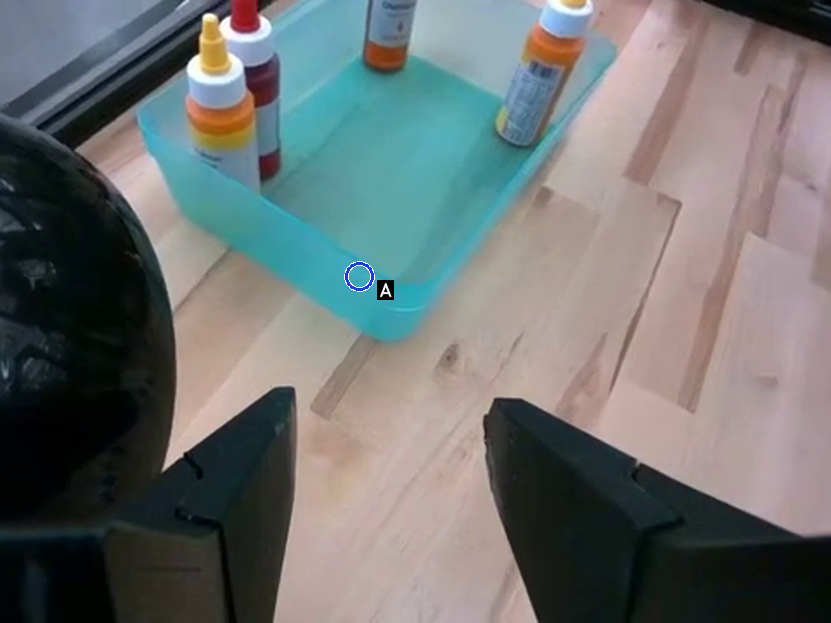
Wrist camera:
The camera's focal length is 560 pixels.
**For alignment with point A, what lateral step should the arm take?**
left by 0.4 cm

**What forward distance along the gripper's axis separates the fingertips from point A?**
approx. 15.7 cm

